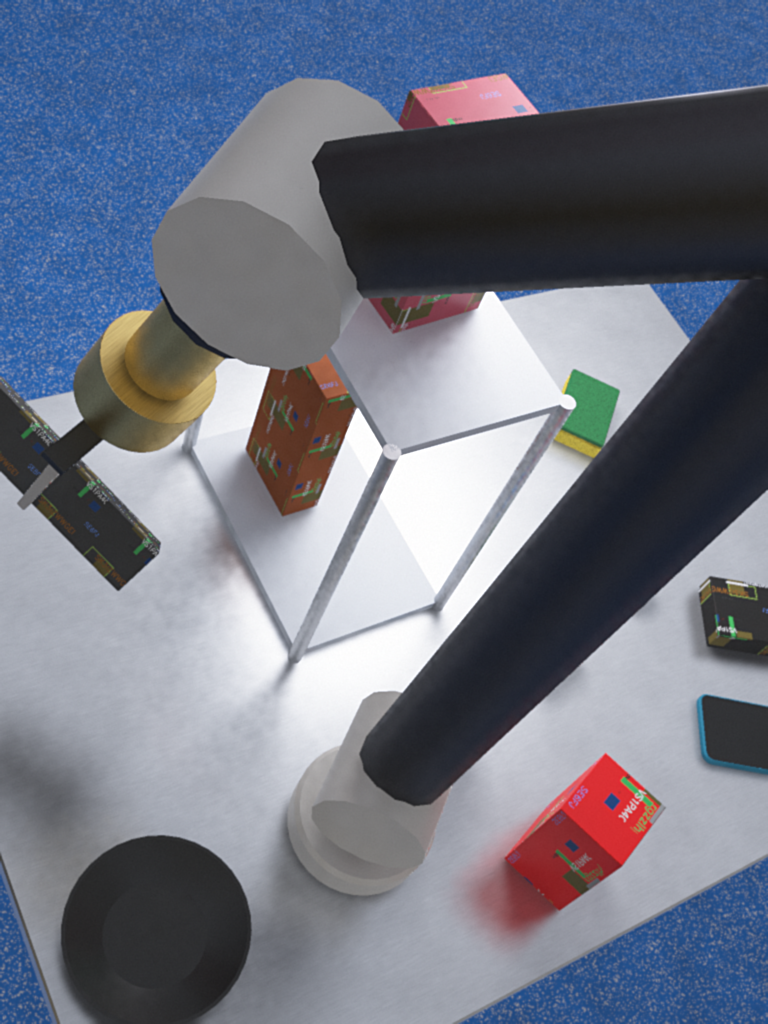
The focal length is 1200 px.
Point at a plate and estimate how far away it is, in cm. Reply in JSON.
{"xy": [156, 931], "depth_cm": 92.4}
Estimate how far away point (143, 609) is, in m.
1.075
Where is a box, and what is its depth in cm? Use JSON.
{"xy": [299, 433], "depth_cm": 107.2}
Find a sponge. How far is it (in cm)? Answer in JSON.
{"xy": [588, 413], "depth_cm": 132.3}
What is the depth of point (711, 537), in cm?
57.3
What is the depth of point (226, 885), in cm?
94.3
